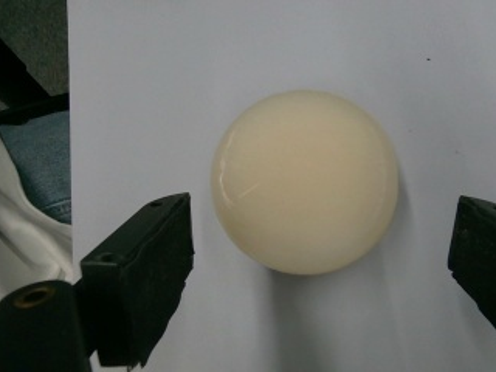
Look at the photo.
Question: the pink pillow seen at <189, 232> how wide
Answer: I can't spot any pink pillow.

Question: Tell me the width of the cream soap bar seen at <306, 180> in the real world.
Answer: Approximately 0.062 m.

